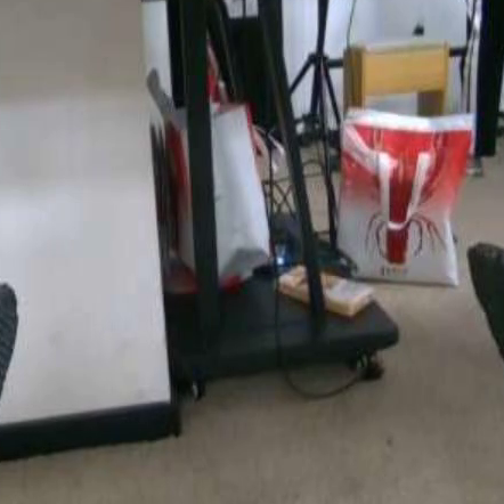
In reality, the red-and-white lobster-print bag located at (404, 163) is 26 cm wide.
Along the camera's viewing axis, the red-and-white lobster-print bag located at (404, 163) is 132 cm out.
